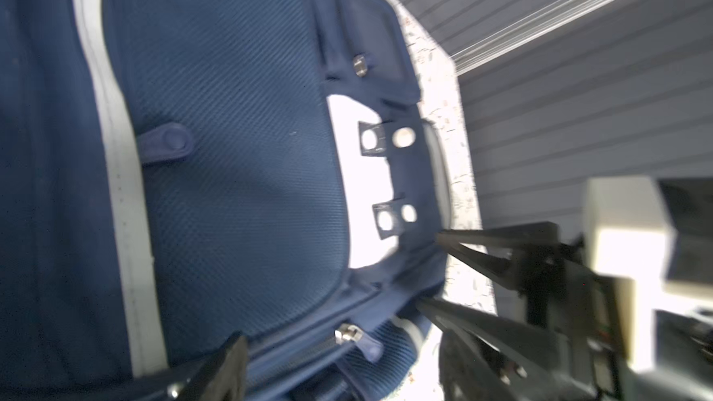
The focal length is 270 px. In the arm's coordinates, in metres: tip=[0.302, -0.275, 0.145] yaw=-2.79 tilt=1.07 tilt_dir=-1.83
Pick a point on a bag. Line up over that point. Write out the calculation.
Bag: pixel (253, 219)
Where the gripper would land: (266, 334)
Error right in the picture ≈ -0.014 m
Error up in the picture ≈ 0.047 m
Picture right, in the arm's axes = (cos(yaw), sin(yaw)) = (cos(-2.79), sin(-2.79)) = (-0.939, -0.344)
Picture up, in the arm's axes = (-sin(yaw), cos(yaw)) = (0.344, -0.939)
Move = error right · picture right + error up · picture up = -0.014 · (-0.939, -0.344) + 0.047 · (0.344, -0.939) = (0.029, -0.039) m
Target = tip + move = (0.302, -0.275) + (0.029, -0.039) = (0.331, -0.314) m
Length of the move = √(0.029² + (-0.039)²) = 0.049 m
Lined up to begin with (within 0.02 m)? 0.049 ≥ 0.02, so no
